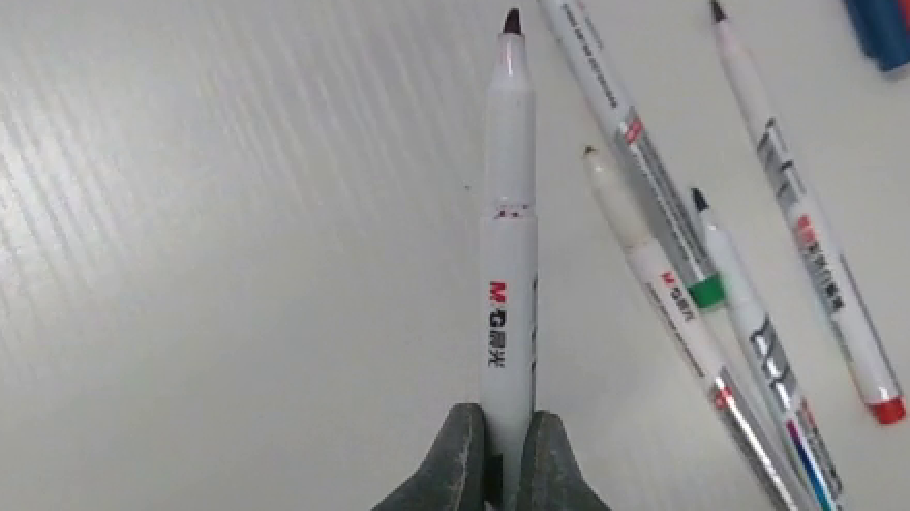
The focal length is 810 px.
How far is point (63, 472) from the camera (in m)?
0.191
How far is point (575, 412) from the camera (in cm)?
22.3
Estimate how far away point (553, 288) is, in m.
0.222
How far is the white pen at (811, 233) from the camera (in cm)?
23.8
